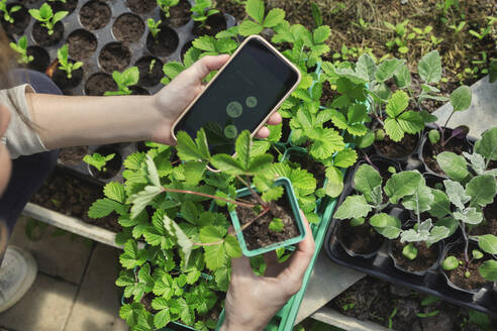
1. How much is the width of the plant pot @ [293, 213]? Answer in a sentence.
I'd say 8 cm.
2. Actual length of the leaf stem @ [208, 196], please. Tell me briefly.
Around 10 cm, longest side.
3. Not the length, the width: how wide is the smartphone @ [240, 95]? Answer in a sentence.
That'd be about 9 cm.
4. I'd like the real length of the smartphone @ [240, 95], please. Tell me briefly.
Looks like 16 cm.
